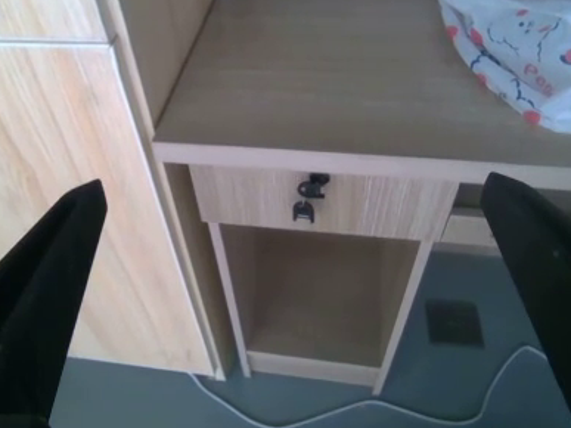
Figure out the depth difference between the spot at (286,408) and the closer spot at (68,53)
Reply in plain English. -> I'd say 23.2 inches.
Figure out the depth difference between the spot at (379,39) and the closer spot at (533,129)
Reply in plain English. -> I'd say 4.2 inches.
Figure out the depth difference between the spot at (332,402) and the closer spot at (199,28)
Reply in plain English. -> I'd say 15.5 inches.
